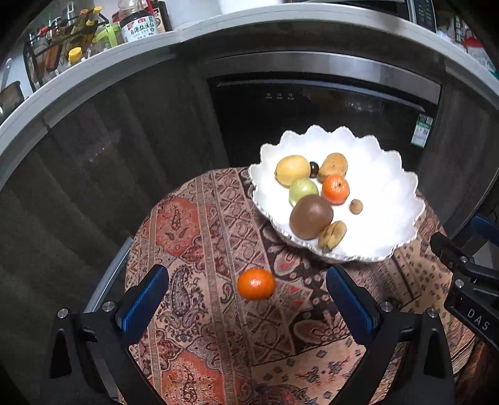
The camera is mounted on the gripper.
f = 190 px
For the tangerine at (255, 283), the width is 4.5 cm.
Seen from the camera, the tangerine at (255, 283) lies at a depth of 21.0 cm.
Looking through the camera, the patterned cloth is about 19.8 cm away.
